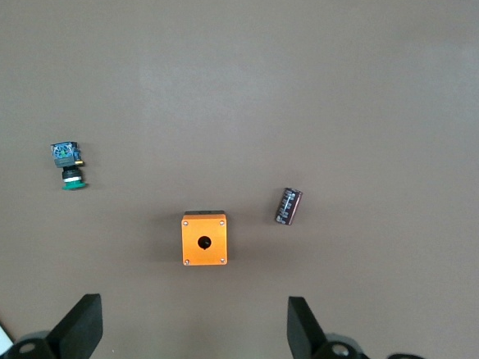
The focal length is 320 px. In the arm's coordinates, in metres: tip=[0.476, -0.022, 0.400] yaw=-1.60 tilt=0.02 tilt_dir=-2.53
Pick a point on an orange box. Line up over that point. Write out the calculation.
Orange box: pixel (204, 228)
Where the gripper would land: (208, 193)
Offset right in the picture: about -0.007 m
Offset up in the picture: about -0.048 m
Picture right, in the arm's axes = (cos(yaw), sin(yaw)) = (cos(-1.60), sin(-1.60)) = (-0.029, -1.000)
Picture up, in the arm's axes = (-sin(yaw), cos(yaw)) = (1.000, -0.029)
Move = offset right * picture right + offset up * picture up = -0.007 * (-0.029, -1.000) + (-0.048) * (1.000, -0.029) = (-0.048, 0.008) m
New position = tip + move = (0.476, -0.022) + (-0.048, 0.008) = (0.428, -0.014) m
Length of the move = sqrt((-0.048)^2 + 0.008^2) = 0.049 m
Lined up to begin with (within 0.02 m)? 0.049 >= 0.02, so no
